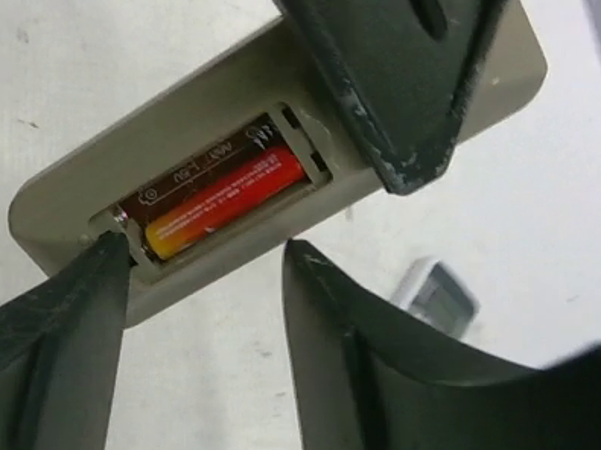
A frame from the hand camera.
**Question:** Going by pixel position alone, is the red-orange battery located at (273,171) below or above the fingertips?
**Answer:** In the photo, the red-orange battery located at (273,171) is above the fingertips.

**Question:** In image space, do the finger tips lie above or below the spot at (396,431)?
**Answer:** In the image, the finger tips are above the spot at (396,431).

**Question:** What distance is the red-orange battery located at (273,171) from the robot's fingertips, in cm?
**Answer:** Distance is 2.8 centimeters.

